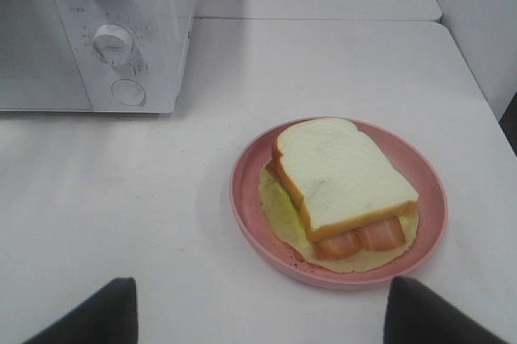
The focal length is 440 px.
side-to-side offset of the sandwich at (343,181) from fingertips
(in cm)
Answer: right by 8.0cm
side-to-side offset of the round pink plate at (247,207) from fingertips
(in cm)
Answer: left by 1.0cm
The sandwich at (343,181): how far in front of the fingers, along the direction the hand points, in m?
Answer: 0.285m
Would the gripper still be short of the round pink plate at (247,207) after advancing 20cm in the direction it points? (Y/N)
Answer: Y
